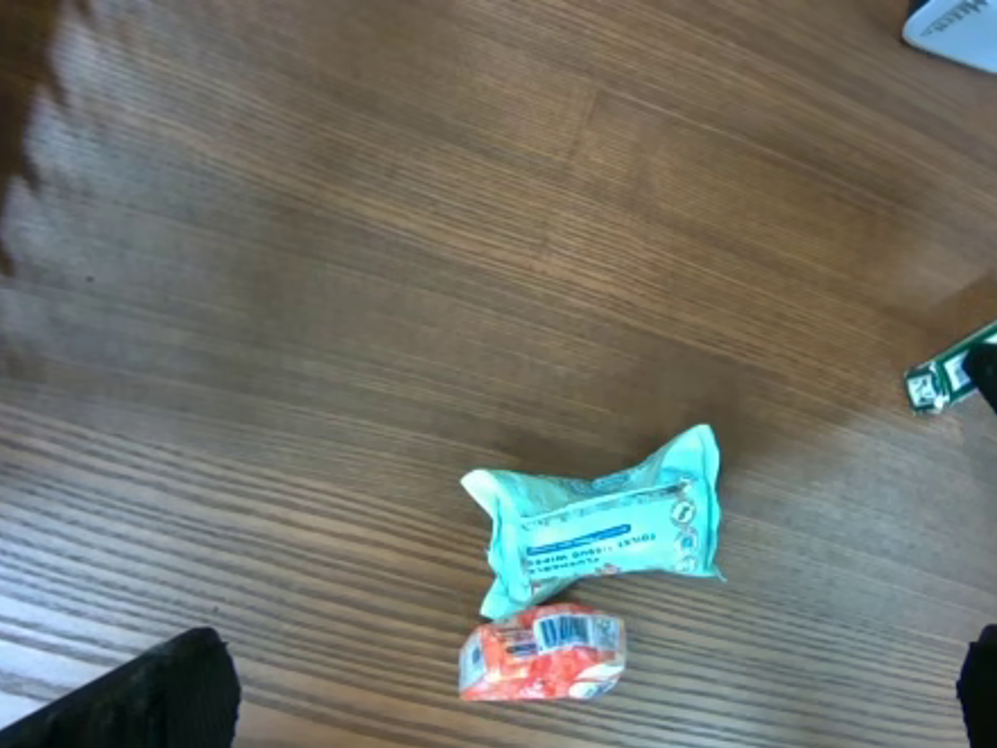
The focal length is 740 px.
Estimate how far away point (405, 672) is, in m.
0.359
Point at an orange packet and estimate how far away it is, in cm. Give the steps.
Location: (548, 654)
Edges: (462, 651), (622, 651)
Size in the image = 622 - 462 = 160 px
True size ≈ 7.3 cm
Distance = focal length * true size / size in the image = 740 * 7.3 / 160 = 33.8 cm
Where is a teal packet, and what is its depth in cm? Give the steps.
Location: (629, 520)
Edges: (492, 541), (716, 500)
Size in the image = sqrt((716 - 492)^2 + (541 - 500)^2) = 228 px
True size ≈ 10.6 cm
Distance = focal length * true size / size in the image = 740 * 10.6 / 228 = 34.4 cm
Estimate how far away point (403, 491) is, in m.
0.350
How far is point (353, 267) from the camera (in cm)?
33.3
